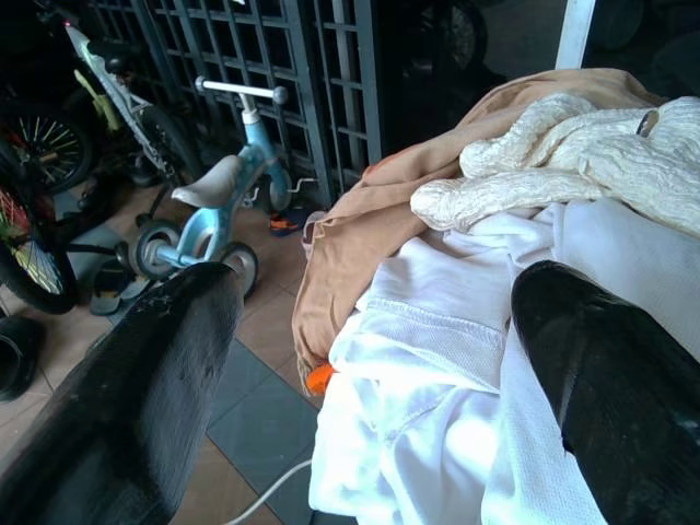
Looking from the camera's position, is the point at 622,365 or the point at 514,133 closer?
the point at 622,365

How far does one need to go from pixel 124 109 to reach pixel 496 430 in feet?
4.974

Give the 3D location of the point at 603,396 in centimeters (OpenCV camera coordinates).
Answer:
(3.9, 2.1, 6.9)

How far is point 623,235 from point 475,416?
0.268ft

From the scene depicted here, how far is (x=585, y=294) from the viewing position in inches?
3.16

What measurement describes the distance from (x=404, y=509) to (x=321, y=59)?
1.063m

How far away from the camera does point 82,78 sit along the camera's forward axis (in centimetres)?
147.3

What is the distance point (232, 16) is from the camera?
3.807 feet

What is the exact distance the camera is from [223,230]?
110.3 centimetres

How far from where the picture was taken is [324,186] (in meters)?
1.240

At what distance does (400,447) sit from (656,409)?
13.0cm

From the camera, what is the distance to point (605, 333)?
0.230 ft

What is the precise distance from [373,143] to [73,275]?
88.2 centimetres

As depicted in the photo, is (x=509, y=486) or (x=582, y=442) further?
(x=509, y=486)

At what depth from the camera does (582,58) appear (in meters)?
0.801

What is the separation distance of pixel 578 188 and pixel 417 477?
12.8 cm

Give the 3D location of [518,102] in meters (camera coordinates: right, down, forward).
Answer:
(0.099, -0.096, 0.268)

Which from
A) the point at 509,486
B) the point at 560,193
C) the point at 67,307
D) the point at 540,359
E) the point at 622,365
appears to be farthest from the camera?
the point at 67,307

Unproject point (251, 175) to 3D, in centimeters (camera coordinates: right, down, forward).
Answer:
(-26.7, -22.3, 115.6)

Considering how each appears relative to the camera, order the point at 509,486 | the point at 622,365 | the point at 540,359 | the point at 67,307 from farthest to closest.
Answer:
1. the point at 67,307
2. the point at 509,486
3. the point at 540,359
4. the point at 622,365

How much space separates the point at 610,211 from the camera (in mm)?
162

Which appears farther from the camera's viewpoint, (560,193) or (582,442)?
(560,193)

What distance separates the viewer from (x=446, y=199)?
0.231 metres
